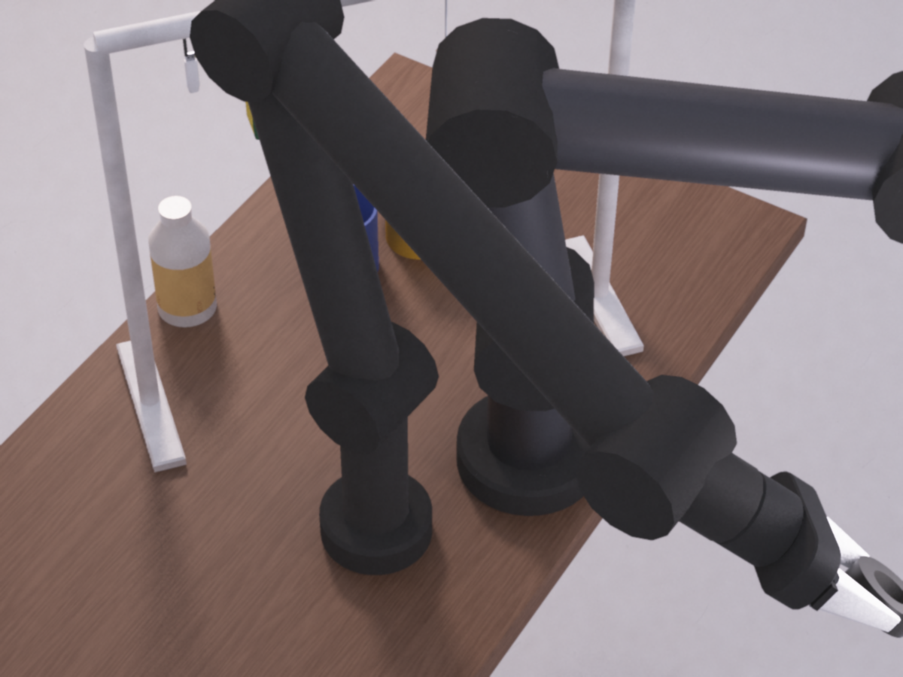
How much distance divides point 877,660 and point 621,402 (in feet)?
4.407

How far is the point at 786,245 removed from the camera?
6.775 feet

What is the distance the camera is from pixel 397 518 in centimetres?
176.1

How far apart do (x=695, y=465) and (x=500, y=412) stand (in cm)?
46.4

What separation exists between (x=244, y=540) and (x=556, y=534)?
0.910ft

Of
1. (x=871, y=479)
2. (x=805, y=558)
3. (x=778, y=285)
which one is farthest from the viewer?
(x=778, y=285)

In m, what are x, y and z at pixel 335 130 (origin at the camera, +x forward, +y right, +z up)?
(1.407, -0.081, 0.144)

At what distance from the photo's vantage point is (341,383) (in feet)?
5.312

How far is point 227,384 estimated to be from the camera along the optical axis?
1.929 m

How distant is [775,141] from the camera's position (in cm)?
155.1

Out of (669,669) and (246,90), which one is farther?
(669,669)

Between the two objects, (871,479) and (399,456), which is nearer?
(399,456)

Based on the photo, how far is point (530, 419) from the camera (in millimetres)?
1764

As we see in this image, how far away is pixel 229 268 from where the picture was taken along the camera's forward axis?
2034 mm

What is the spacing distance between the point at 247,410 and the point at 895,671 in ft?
3.438

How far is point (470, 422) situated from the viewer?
185.3cm

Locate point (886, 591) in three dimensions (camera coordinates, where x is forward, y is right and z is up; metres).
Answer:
(1.453, 0.311, -0.181)
